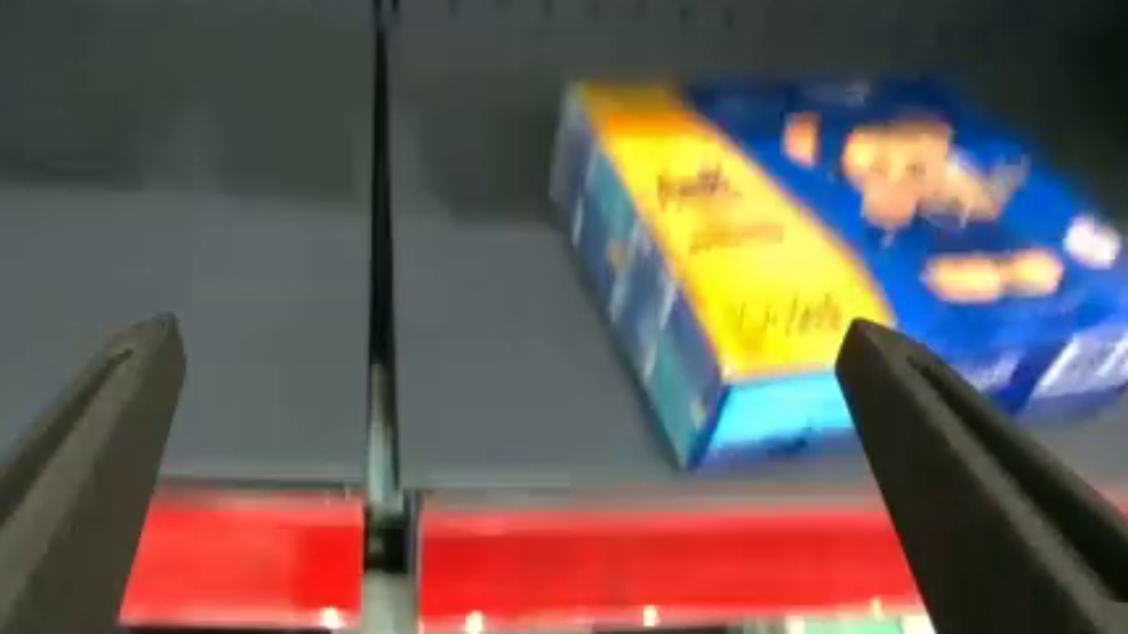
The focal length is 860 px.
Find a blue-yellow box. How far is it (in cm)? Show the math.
Pixel: (786, 208)
Edge pixels: (588, 282), (1097, 211)
Size in the image = sqrt((1097 - 588)^2 + (282 - 211)^2) = 514 px
Physical size ≈ 16.4 cm
Distance from the camera = focal length * physical size / size in the image = 860 * 16.4 / 514 = 27.4 cm
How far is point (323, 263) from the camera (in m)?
0.31
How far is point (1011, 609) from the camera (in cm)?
8.4
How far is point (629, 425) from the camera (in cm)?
27.3
